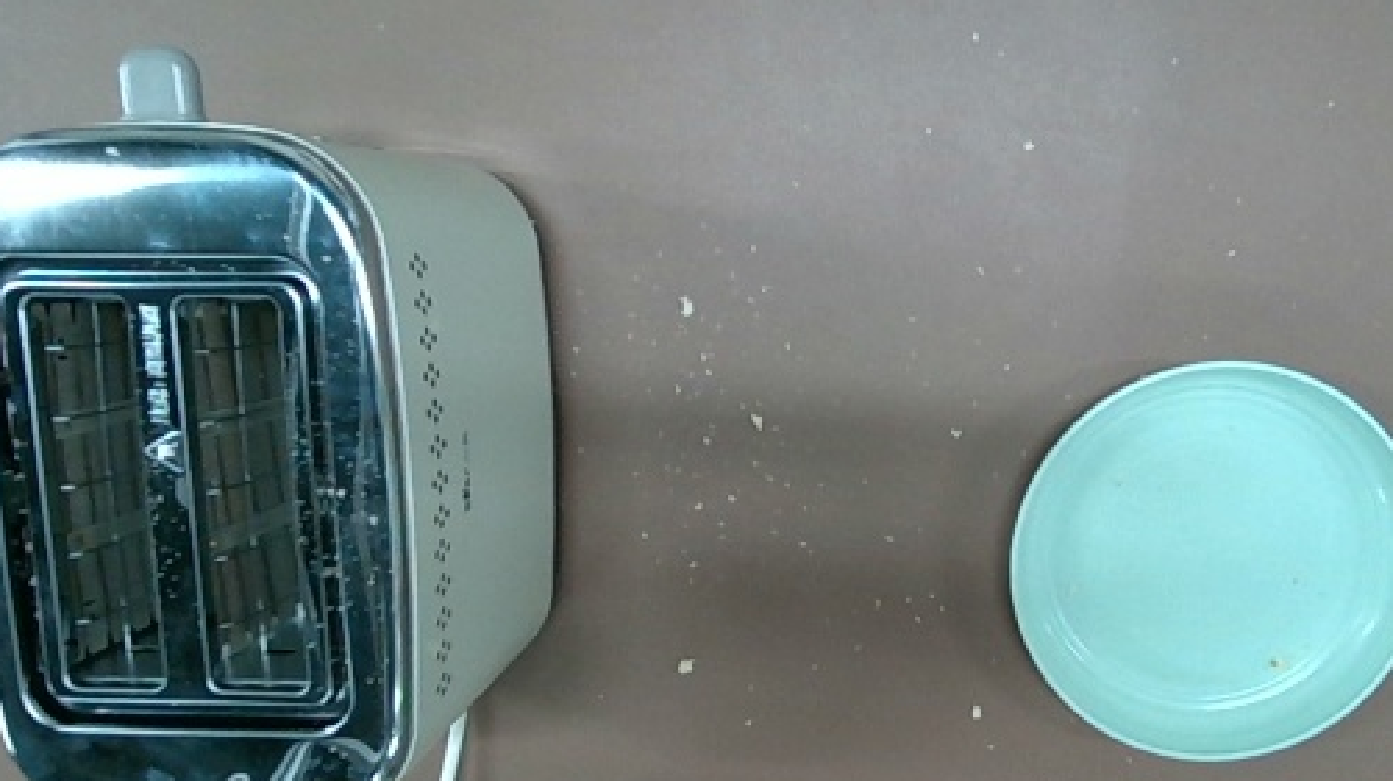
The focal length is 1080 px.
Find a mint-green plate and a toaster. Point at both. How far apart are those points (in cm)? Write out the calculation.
Mint-green plate: at (1219, 546), depth ≈ 53.0 cm
Toaster: at (259, 382), depth ≈ 38.3 cm
Difference across the image ≈ 39.9 cm
Depth difference = 53.0 − 38.3 = 14.7 cm
Total distance = √(difference across the image² + depth difference²) = √(39.9² + 14.7²) = 42.5 cm
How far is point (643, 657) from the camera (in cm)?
55.7
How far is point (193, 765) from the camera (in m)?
0.376
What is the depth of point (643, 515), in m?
0.545
